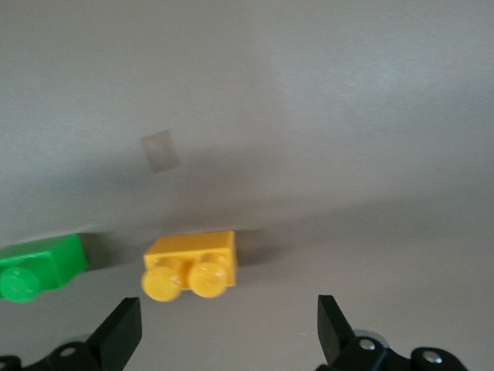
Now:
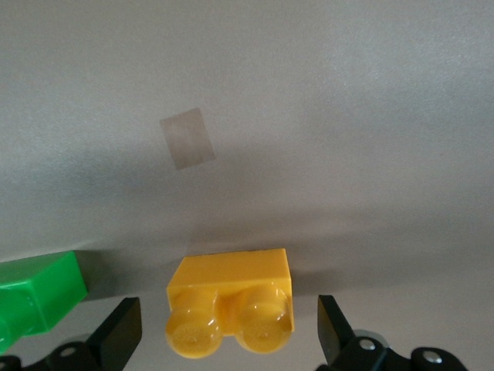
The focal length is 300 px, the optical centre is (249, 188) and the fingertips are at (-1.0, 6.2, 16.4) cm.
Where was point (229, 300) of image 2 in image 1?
[188, 264]
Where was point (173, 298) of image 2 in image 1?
[148, 263]
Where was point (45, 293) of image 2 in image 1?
[59, 260]
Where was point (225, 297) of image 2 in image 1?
[185, 262]
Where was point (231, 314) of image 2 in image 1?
[189, 274]
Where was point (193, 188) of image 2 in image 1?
[165, 187]
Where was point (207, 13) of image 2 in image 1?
[173, 64]
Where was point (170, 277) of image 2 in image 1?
[147, 249]
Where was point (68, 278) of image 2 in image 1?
[74, 252]
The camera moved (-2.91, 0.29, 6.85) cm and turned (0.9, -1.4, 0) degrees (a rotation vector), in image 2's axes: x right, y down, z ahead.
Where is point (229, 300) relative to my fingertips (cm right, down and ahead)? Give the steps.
Same point in image 1: (188, 264)
Lens distortion: small
With the camera's turn undone = (188, 264) rotated by (-0.9, 1.4, 0) degrees = (195, 269)
Disparity in x = 195 - 229 = -34 px
Pixels from centre = 195 - 249 = -54 px
Depth = (focal length * move right - pixels from centre * move ahead) / disparity = (300 * (-2.91) - (-54) * 6.85) / (-34) = (-873 - (-369.9)) / (-34) = -503.1 / (-34) = 14.8 cm
Right of the camera = (x - centre x) * depth / focal length = (229 - 249) * 14.8 / 300 = -1.0 cm
Down from the camera = (y - centre y) * depth / focal length = (300 - 188) * 14.8 / 300 = 5.5 cm
Offset = (right, down, depth) - fingertips = (-1.0, 5.5, 14.8) - (-1.0, 6.2, 16.4) = (0.0, -0.7, -1.6) cm
Between the fingers? yes
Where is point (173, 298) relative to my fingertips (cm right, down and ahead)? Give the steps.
Same point in image 1: (148, 263)
Lens distortion: small
With the camera's turn undone = (148, 263) rotated by (-0.9, 1.4, 0) degrees = (156, 267)
Disparity in y = 267 - 298 = -31 px
Pixels from centre = 267 - 188 = 79 px
Depth = (focal length * move down - pixels from centre * move ahead) / disparity = (300 * 0.29 - 79 * 6.85) / (-31) = (87 - 541.15) / (-31) = -454.15 / (-31) = 14.6 cm
Right of the camera = (x - centre x) * depth / focal length = (173 - 249) * 14.6 / 300 = -3.7 cm
Down from the camera = (y - centre y) * depth / focal length = (298 - 188) * 14.6 / 300 = 5.4 cm
Offset = (right, down, depth) - fingertips = (-3.7, 5.4, 14.6) - (-1.0, 6.2, 16.4) = (-2.7, -0.8, -1.8) cm
Between the fingers? maybe
